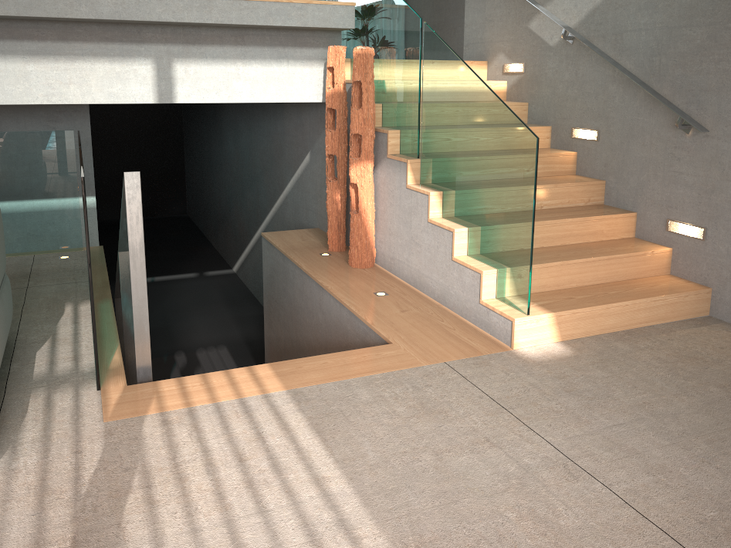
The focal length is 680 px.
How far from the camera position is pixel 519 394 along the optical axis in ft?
10.3

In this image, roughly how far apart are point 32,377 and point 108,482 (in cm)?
108

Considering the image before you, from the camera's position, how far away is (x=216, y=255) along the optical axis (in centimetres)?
1134

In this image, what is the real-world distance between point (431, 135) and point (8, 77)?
2928 millimetres

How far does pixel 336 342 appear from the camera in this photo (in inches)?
182

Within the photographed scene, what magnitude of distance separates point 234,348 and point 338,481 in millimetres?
5223

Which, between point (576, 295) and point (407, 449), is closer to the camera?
point (407, 449)

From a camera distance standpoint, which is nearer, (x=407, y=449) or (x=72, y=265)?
(x=407, y=449)

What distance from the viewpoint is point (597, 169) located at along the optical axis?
16.1ft

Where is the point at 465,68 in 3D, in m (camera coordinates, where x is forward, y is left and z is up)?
(3.91, -0.59, 1.21)

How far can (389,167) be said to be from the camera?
15.9 feet

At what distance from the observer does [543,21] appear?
17.2 feet

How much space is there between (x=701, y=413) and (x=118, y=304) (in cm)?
429

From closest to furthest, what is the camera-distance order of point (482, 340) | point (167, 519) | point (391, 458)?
1. point (167, 519)
2. point (391, 458)
3. point (482, 340)

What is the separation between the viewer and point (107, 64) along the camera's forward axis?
482 centimetres

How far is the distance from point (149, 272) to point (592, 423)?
8.60m

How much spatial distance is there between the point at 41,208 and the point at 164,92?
1395 mm

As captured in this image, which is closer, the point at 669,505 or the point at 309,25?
the point at 669,505

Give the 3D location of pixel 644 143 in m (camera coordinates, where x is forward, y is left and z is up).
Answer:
(4.45, -1.85, 0.86)

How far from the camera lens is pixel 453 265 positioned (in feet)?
13.6

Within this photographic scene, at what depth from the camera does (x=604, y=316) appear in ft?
12.6

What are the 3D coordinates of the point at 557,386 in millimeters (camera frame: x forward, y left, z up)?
(3223, -895, -519)

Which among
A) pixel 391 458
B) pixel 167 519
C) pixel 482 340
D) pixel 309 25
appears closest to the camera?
pixel 167 519
